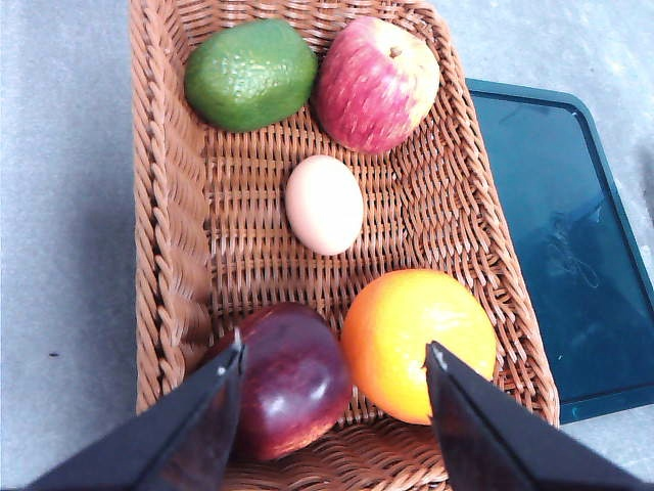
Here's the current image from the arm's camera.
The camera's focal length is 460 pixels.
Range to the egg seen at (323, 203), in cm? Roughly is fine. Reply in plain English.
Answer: The estimated depth of the egg seen at (323, 203) from the camera is 25 centimeters.
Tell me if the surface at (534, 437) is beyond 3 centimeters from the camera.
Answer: Yes
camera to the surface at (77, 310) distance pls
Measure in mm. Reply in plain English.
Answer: Seen from the camera, the surface at (77, 310) lies at a depth of 233 millimeters.
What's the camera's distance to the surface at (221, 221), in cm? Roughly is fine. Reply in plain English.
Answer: In camera coordinates, the surface at (221, 221) has a depth of 26 centimeters.
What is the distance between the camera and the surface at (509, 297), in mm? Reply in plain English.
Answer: The surface at (509, 297) has a depth from the camera of 260 millimeters.
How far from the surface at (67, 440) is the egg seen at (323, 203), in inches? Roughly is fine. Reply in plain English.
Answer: The vector from the egg seen at (323, 203) to the surface at (67, 440) has a length of 7 inches.
